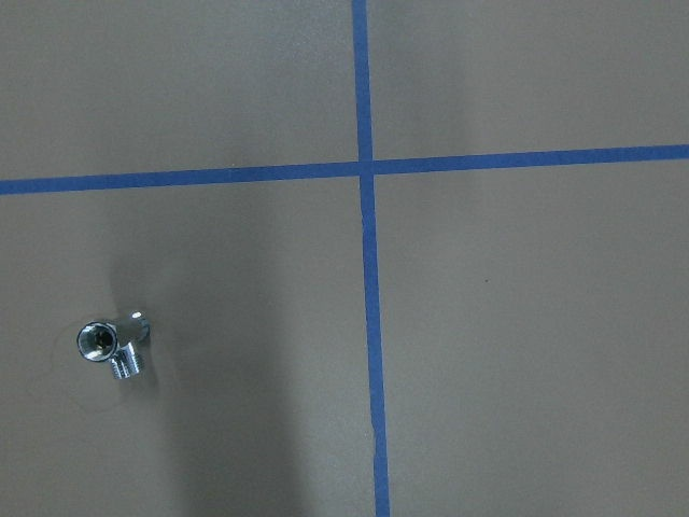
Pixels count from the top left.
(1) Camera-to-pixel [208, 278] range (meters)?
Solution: 0.353m
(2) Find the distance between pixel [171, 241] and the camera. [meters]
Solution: 0.352m
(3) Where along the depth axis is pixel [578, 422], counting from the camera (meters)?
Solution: 0.359m
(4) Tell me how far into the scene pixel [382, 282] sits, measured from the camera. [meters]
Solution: 0.354m
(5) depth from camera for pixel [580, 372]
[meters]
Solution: 0.358m
